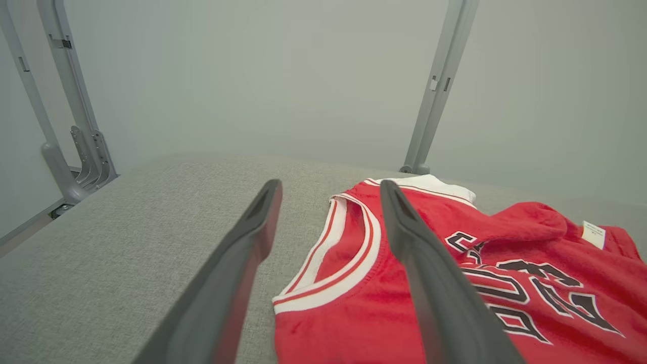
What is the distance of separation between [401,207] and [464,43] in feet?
2.288

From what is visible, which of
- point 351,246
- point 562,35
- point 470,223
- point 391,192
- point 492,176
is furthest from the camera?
point 492,176

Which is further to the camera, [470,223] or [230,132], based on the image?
[230,132]

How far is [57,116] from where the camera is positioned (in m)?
0.668

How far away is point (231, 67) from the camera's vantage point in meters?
0.660

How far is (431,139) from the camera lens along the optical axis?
73.5 cm

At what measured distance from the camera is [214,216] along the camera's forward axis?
29.1 cm

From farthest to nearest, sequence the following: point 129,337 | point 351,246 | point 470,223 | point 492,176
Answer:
1. point 492,176
2. point 470,223
3. point 351,246
4. point 129,337

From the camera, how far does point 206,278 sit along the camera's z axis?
0.204 feet

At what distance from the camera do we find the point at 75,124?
2.446 feet

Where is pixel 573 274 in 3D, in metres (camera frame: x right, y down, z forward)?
(0.262, 0.105, 0.246)

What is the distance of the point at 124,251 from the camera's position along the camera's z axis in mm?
240

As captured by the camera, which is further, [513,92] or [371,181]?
[513,92]

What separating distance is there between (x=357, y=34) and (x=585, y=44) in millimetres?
575

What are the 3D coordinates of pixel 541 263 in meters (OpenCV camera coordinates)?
(0.228, 0.094, 0.250)

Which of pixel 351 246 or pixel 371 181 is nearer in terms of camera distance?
pixel 351 246

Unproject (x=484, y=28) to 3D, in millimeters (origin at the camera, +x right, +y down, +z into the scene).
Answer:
(395, -357, 589)

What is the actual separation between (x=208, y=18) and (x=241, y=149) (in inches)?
13.98

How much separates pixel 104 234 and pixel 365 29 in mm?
640

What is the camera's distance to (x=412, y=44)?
61.1 centimetres

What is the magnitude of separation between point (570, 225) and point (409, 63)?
19.51 inches

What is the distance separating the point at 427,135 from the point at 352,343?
0.660 metres

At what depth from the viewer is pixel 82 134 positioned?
763 mm
